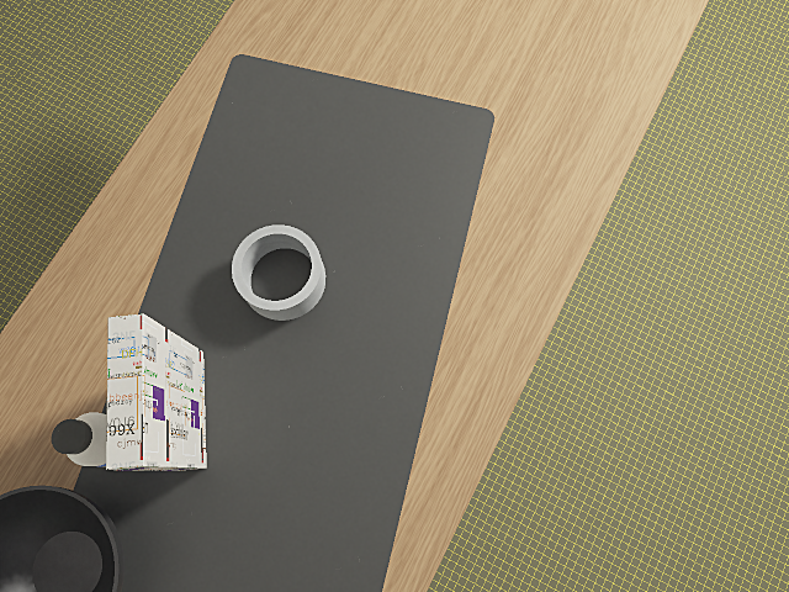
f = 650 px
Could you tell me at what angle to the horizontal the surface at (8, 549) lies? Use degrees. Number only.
49
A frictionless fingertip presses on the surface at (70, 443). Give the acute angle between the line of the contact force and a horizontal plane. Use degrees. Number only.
90
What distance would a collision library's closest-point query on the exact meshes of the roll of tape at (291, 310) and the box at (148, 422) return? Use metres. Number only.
0.072
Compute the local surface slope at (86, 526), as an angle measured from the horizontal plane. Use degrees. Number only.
44
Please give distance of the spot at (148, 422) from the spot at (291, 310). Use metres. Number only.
0.207
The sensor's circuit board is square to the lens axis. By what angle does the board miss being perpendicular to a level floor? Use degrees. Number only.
75
